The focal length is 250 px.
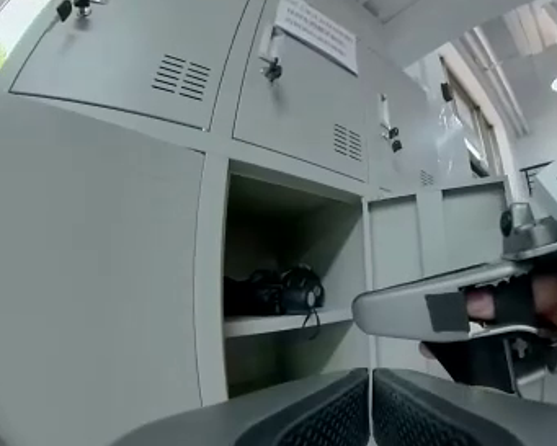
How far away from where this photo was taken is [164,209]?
27.5 cm

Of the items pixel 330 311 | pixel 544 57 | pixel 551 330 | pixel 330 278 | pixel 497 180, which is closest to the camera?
pixel 551 330

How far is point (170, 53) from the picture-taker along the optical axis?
320 mm

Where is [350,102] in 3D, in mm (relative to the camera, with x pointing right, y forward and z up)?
(135, 476, 254)

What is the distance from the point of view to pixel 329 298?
516 mm

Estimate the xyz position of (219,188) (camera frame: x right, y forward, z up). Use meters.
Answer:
(-0.073, 0.317, 0.042)

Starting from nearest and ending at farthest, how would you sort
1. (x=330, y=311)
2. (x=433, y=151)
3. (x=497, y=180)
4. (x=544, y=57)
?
(x=497, y=180), (x=330, y=311), (x=433, y=151), (x=544, y=57)

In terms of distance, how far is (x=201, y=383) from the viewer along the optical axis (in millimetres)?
252

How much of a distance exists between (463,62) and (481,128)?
150.2cm

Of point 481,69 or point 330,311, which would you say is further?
point 481,69

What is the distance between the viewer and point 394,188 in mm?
488

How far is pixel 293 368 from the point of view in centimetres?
62.4

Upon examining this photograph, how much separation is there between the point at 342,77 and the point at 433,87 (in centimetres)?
210.0

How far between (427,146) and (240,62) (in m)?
0.538

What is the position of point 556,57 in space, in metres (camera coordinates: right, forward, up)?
(4.794, 2.305, 3.492)

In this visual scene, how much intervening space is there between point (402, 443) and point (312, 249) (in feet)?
1.771

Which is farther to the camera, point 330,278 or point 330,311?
point 330,278

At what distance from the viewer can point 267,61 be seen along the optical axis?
395mm

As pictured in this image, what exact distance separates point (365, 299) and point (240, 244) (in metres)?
0.634

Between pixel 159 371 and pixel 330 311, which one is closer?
pixel 159 371

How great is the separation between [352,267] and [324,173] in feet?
0.634

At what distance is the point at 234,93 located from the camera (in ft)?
1.164

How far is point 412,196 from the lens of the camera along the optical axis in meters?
0.375
